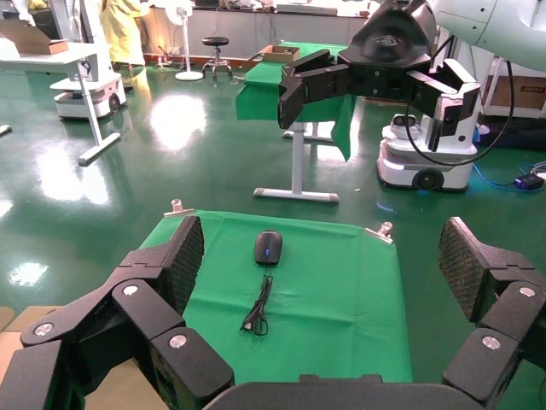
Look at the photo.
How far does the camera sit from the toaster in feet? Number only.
no toaster in this image
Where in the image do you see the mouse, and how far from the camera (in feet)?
268,246, 2.7 feet
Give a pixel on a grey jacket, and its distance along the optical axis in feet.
not found
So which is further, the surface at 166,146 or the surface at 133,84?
surface at 133,84
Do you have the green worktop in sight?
yes
